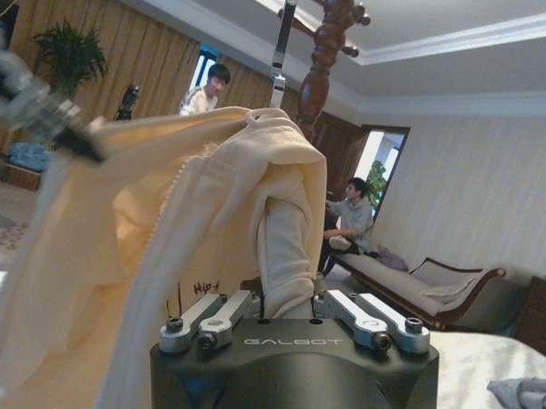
I'd like to know which is nearer the camera: pixel (x=520, y=260) or pixel (x=243, y=34).
Answer:
pixel (x=520, y=260)
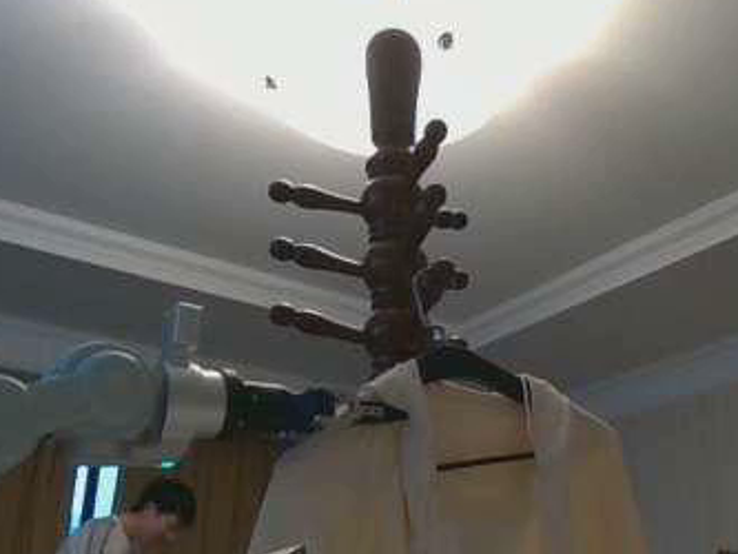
I'd like to know which is nearer the camera: pixel (x=413, y=282) or pixel (x=89, y=391).
Answer:
pixel (x=89, y=391)
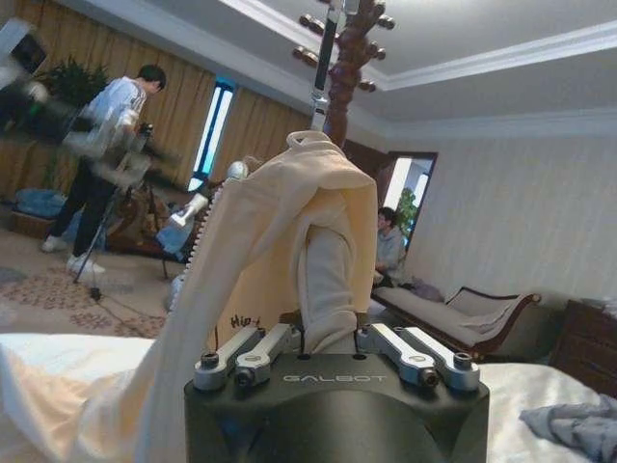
I'd like to know which is nearer the camera: pixel (x=129, y=316) or pixel (x=374, y=148).
Answer:
pixel (x=129, y=316)
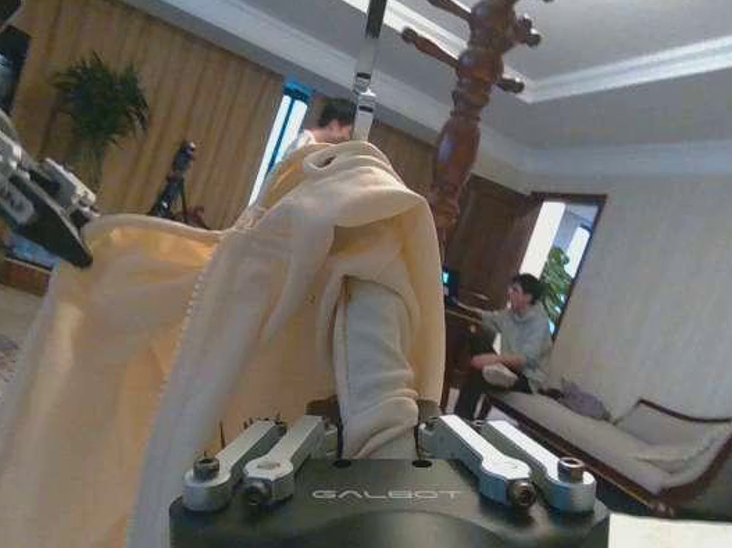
I'd like to know which is nearer the camera: pixel (x=492, y=247) or pixel (x=40, y=147).
Answer:
pixel (x=40, y=147)
